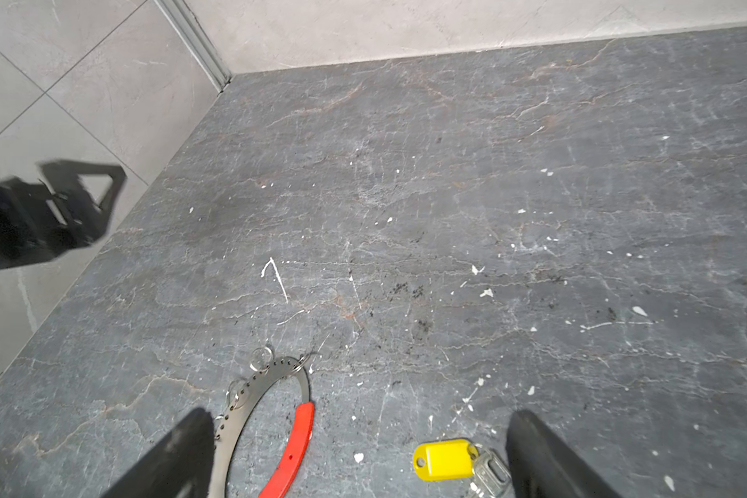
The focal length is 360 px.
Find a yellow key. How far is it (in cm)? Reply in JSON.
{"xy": [442, 461], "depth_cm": 26.6}
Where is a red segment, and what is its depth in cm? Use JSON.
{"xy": [272, 494], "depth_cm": 29.6}
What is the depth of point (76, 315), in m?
0.518
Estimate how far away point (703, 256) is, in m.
0.283
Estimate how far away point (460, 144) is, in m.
0.437
